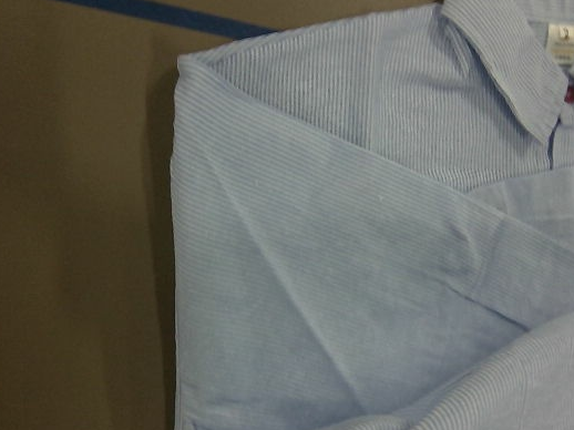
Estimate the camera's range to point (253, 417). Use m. 0.295 metres.
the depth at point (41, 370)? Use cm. 26.5 centimetres.
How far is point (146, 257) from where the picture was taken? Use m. 0.277 metres.
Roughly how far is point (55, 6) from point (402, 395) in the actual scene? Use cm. 29.3 centimetres.
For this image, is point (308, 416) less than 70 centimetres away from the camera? Yep.
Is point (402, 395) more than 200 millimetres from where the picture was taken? Yep.
